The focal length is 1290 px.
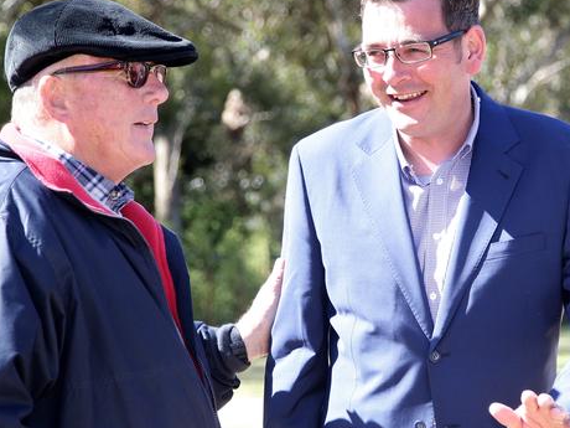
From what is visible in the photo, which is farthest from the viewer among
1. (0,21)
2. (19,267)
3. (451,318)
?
(0,21)

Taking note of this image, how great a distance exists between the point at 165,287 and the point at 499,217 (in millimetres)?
862

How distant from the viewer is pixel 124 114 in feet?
9.77

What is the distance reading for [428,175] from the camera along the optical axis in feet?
11.2

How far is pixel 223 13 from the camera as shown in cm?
2437

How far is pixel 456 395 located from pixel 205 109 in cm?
2200

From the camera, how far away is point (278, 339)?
3.41 metres

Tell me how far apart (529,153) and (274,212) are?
21520 millimetres

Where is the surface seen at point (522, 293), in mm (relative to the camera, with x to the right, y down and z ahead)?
(588, 197, 3193)

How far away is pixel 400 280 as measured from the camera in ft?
10.6

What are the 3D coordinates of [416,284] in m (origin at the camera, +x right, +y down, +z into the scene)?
(0.33, 0.18, 3.22)

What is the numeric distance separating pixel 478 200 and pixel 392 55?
432mm

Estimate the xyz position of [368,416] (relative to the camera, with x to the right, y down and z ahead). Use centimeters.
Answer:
(21, 51, 327)

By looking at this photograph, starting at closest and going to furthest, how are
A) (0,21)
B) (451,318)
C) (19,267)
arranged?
(19,267)
(451,318)
(0,21)

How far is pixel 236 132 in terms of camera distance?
25727 mm

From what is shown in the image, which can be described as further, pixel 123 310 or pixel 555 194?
pixel 555 194

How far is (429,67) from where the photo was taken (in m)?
3.30

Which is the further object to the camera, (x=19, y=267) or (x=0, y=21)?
(x=0, y=21)

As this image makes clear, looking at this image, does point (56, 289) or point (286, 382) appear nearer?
point (56, 289)

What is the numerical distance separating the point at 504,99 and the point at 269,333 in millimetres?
19019

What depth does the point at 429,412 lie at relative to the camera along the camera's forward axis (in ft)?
10.5

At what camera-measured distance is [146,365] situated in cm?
278

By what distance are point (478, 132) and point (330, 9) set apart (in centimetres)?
1886
